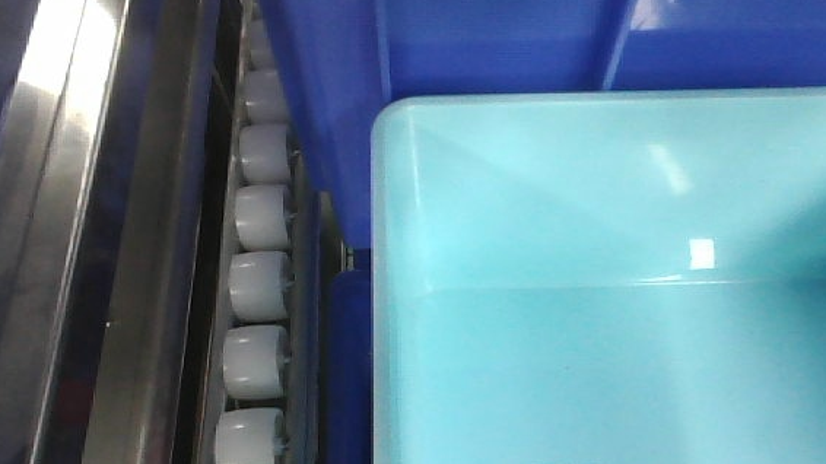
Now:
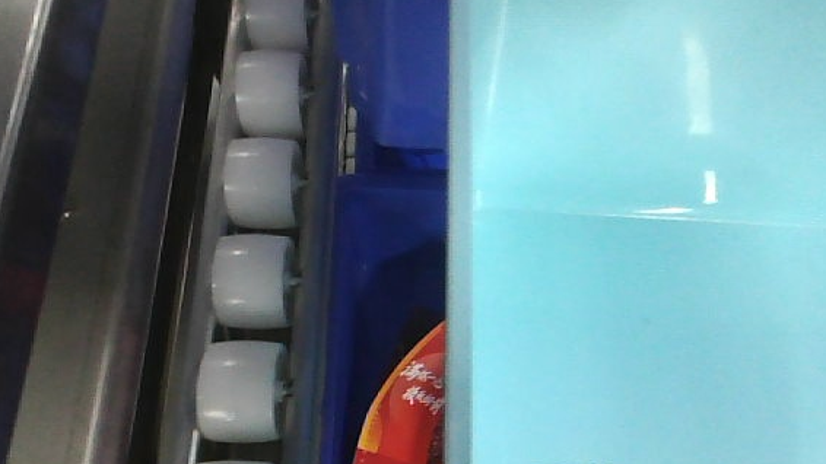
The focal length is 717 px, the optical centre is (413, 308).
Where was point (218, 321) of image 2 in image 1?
[229, 395]
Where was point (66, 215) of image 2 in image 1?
[109, 324]
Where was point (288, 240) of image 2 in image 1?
[281, 328]
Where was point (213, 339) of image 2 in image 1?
[226, 409]
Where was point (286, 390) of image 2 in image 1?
[284, 444]
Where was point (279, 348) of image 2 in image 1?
[277, 412]
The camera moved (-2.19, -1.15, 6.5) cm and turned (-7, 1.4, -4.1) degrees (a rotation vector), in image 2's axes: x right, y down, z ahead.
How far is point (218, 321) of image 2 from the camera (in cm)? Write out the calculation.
In image 1: (229, 395)
Lens distortion: small
With the camera's turn undone = (229, 395) rotated by (7, -1.4, 4.1) degrees = (209, 293)
Disparity in y = 293 - 321 = -28 px
Pixels from centre = 293 - 308 = -15 px
Depth = (focal length * move down - pixels from centre * move ahead) / disparity = (717 * (-1.15) - (-15) * 6.5) / (-28) = (-824.55 - (-97.5)) / (-28) = -727.05 / (-28) = 26.0 cm
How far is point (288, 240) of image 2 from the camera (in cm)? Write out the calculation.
In image 1: (281, 328)
Lens distortion: small
With the camera's turn undone = (281, 328) rotated by (7, -1.4, 4.1) degrees = (264, 230)
Disparity in x = 264 - 288 = -24 px
Pixels from centre = 264 - 413 = -149 px
Depth = (focal length * move right - pixels from centre * move ahead) / disparity = (717 * (-2.19) - (-149) * 6.5) / (-24) = (-1570.23 - (-968.5)) / (-24) = -601.73 / (-24) = 25.1 cm
